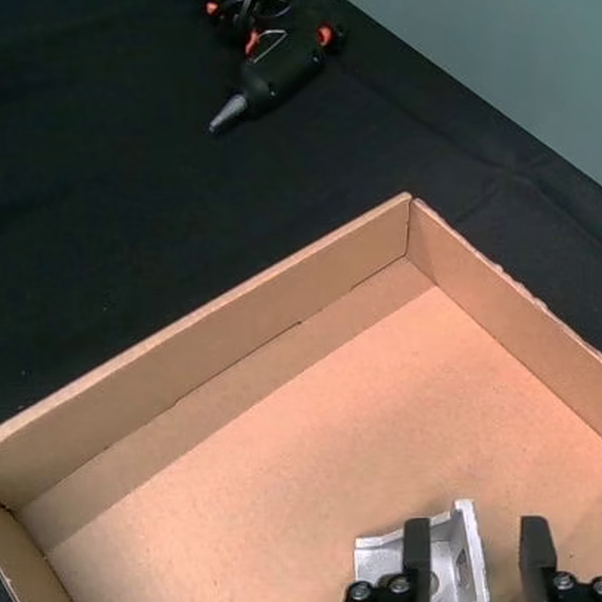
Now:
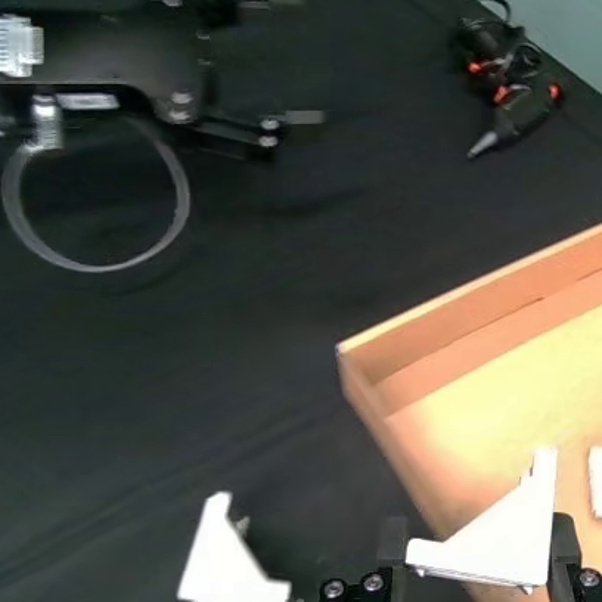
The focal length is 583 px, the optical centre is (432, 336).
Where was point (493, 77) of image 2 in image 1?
[237, 20]
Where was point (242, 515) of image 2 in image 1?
out of view
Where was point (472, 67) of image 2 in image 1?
[210, 7]
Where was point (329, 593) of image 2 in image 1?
on the gripper
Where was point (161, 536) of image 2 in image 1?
out of view
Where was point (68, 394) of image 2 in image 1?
out of view
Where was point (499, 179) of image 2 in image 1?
[253, 158]
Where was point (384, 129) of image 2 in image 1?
[95, 102]
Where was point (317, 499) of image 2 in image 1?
out of view
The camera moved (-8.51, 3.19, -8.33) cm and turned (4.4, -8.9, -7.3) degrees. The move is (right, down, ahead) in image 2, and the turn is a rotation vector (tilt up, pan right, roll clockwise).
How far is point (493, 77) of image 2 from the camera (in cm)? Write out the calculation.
In image 1: (237, 20)
Lens distortion: small
Corrected for the turn = (237, 20) rotated by (-4.4, 8.9, 7.3) degrees = (374, 70)
Shift in x = 374 − 493 = -119 px
Pixels from centre = 374 − 432 = -58 px
Depth = (focal length × move right − pixels from centre × move ahead) / shift = (583 × (-8.51) − (-58) × (-8.33)) / (-119) = (-4961.33 − 483.14) / (-119) = -5444.47 / (-119) = 45.8 cm
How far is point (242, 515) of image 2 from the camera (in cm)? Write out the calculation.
In image 1: out of view, so can't triangulate
Estimated depth ≈ 26.9 cm
